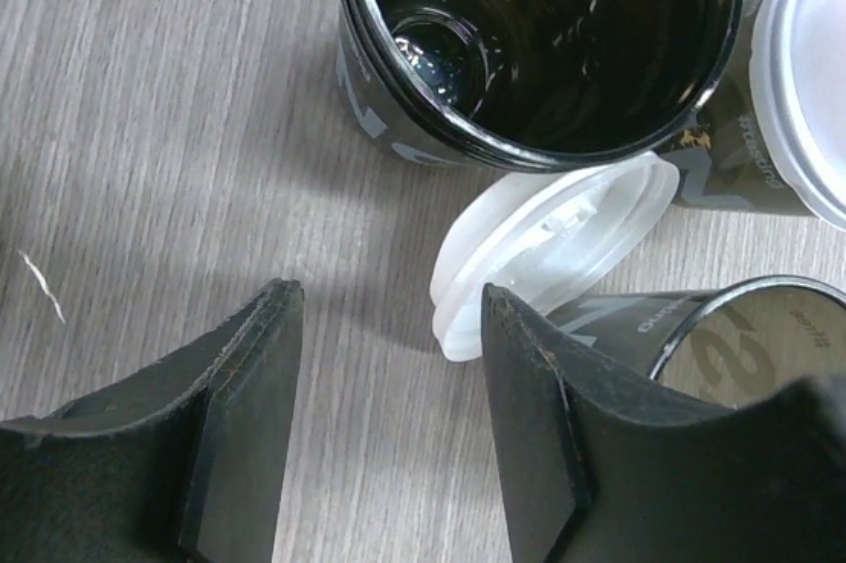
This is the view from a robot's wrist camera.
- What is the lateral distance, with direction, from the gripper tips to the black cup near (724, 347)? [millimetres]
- 113 mm to the right
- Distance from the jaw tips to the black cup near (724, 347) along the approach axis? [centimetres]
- roughly 1.5 cm
